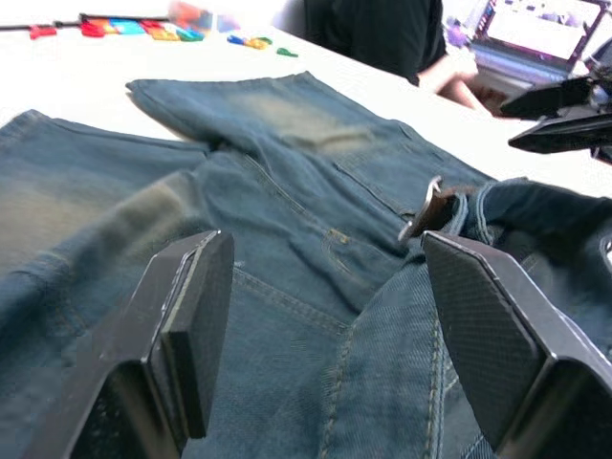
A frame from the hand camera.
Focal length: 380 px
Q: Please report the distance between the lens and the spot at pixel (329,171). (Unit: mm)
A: I'd say 354 mm.
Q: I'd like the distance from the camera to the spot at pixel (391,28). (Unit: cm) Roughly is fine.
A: That's 85 cm.
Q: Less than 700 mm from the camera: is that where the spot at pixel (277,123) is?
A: yes
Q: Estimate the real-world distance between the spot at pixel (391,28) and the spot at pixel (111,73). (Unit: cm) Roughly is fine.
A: I'd say 64 cm.
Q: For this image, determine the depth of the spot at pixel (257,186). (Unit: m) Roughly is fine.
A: It's 0.31 m away.
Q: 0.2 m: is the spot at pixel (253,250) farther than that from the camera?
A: yes
